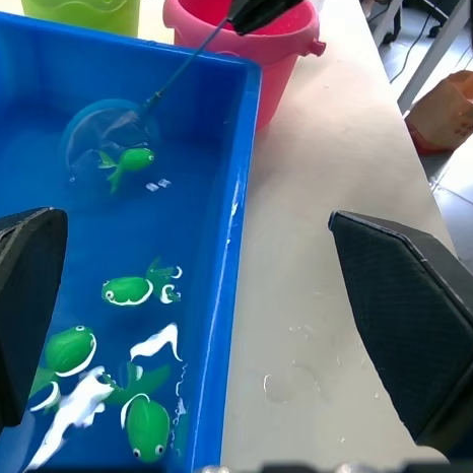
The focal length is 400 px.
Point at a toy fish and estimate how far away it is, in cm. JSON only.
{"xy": [127, 290], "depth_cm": 19.0}
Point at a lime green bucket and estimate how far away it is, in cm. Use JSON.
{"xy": [109, 8], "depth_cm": 27.3}
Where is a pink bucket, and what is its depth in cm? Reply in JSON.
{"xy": [188, 16], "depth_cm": 24.4}
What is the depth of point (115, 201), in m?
0.227
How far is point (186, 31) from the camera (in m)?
0.245
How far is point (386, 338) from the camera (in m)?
0.076
